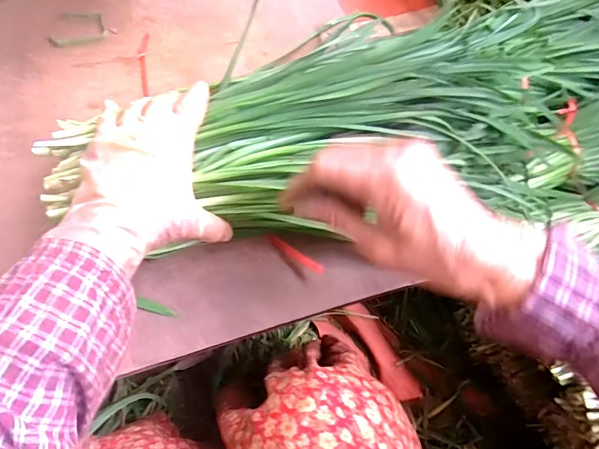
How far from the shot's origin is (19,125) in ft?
1.28

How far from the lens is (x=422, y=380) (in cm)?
67.9

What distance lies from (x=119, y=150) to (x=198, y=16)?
0.911 feet

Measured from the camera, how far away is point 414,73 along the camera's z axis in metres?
0.37

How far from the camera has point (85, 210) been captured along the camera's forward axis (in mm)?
251

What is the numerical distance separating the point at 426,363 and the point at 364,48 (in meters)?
0.53

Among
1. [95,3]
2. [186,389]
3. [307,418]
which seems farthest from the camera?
[186,389]

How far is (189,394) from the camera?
1.750 feet

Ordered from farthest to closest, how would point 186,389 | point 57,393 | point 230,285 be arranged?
point 186,389
point 230,285
point 57,393

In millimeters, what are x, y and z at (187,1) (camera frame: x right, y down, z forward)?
(-133, -264, 486)

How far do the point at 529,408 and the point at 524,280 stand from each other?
21.45 inches

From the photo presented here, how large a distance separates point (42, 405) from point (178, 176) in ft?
0.52

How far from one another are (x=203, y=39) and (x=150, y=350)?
0.34 metres

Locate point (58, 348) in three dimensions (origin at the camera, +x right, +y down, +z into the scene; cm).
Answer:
(-11.8, 6.1, 19.8)

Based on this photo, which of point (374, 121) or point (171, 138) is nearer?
point (171, 138)

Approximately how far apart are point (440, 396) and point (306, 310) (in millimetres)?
435

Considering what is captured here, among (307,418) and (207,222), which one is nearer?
(307,418)

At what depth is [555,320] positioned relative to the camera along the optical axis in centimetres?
22.2

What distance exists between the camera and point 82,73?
1.389 ft

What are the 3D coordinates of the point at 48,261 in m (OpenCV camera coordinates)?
(-0.136, 0.020, 0.219)

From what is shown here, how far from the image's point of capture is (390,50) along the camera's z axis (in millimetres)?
348

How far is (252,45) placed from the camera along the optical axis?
47.3 centimetres
